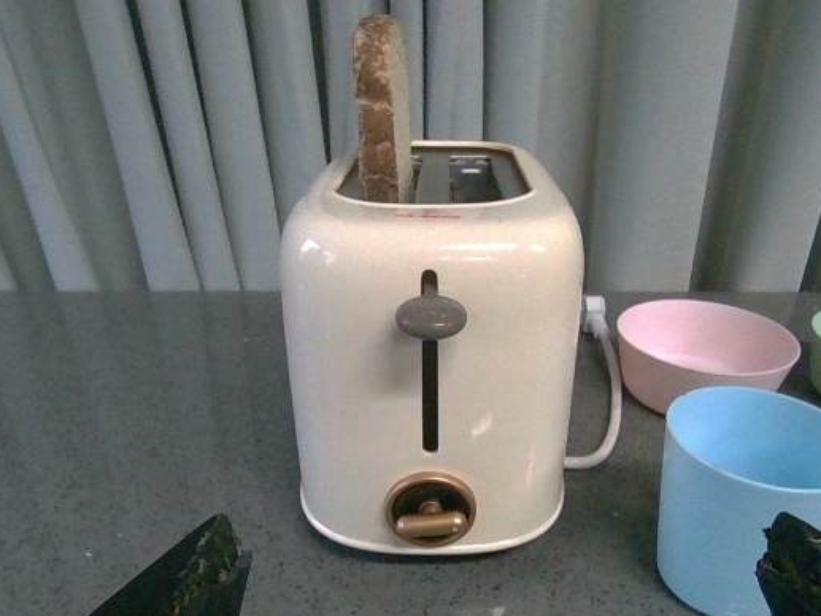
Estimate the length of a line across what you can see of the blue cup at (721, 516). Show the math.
Real size ≈ 10.1 cm
Edge pixels: (675, 593), (793, 399)
Size in the image = √((793 - 675)² + (593 - 399)²) = 227 px
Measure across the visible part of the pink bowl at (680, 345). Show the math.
Real size ≈ 11.6 cm
Edge pixels: (622, 364), (787, 329)
Size in the image = √((787 - 622)² + (364 - 329)²) = 169 px
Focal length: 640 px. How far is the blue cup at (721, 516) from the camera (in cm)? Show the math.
Distance = focal length × real size / size in the image = 640 × 10.1 / 227 = 28.5 cm
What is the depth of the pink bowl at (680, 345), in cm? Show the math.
Distance = focal length × real size / size in the image = 640 × 11.6 / 169 = 43.9 cm
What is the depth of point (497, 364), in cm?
24.7
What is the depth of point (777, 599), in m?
0.095
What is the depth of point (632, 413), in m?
0.422
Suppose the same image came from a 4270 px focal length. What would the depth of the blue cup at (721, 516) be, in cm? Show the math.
Distance = focal length × real size / size in the image = 4270 × 10.1 / 227 = 190.0 cm
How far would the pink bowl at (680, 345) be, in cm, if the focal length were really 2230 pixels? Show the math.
Distance = focal length × real size / size in the image = 2230 × 11.6 / 169 = 153.1 cm
